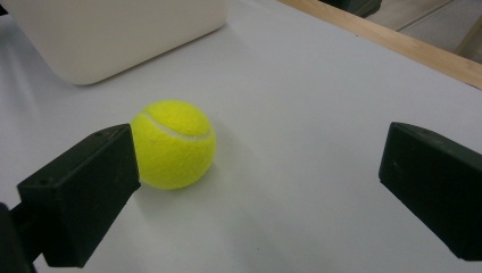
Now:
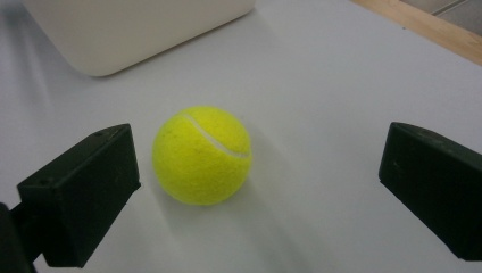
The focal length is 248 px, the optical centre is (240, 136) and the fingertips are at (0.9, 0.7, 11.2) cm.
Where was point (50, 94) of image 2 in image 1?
[36, 103]
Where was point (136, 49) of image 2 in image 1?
[119, 58]
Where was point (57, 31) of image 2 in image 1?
[46, 41]
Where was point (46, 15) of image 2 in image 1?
[36, 26]
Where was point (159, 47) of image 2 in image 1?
[141, 56]
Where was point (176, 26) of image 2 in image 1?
[156, 37]
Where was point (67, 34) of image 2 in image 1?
[55, 44]
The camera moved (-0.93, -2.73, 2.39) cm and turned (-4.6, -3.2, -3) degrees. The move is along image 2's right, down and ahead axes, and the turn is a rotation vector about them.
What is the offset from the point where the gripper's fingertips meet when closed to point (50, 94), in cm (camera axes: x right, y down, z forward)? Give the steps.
In image 1: (36, 103)
Lens distortion: small
Without the rotation = (36, 103) rotated by (4.6, 3.2, 3) degrees = (58, 74)
Disparity in y = 74 - 94 = -20 px
Pixels from centre = 74 - 136 = -62 px
Depth = (focal length * move down - pixels from centre * move ahead) / disparity = (248 * (-2.73) - (-62) * 2.39) / (-20) = (-677.04 - (-148.18)) / (-20) = -528.86 / (-20) = 26.4 cm
Right of the camera ≈ -20.5 cm
Down from the camera ≈ -4.4 cm
Offset = (right, down, depth) - fingertips = (-20.5, -4.4, 26.4) - (0.9, 0.7, 11.2) = (-21.4, -5.1, 15.2) cm
Between the fingers? no
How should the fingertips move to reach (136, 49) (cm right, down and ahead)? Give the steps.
In image 1: (119, 58)
Lens distortion: small
Without the rotation = (119, 58) rotated by (4.6, 3.2, 3) degrees = (137, 32)
Disparity in y = 32 - 49 = -17 px
Pixels from centre = 32 - 136 = -104 px
Depth = (focal length * move down - pixels from centre * move ahead) / disparity = (248 * (-2.73) - (-104) * 2.39) / (-17) = (-677.04 - (-248.56)) / (-17) = -428.48 / (-17) = 25.2 cm
Right of the camera = (x - centre x) * depth / focal length = (136 - 240) * 25.2 / 248 = -10.6 cm
Down from the camera = (y - centre y) * depth / focal length = (49 - 136) * 25.2 / 248 = -8.8 cm
Offset = (right, down, depth) - fingertips = (-10.6, -8.8, 25.2) - (0.9, 0.7, 11.2) = (-11.5, -9.5, 14.0) cm
Between the fingers? no
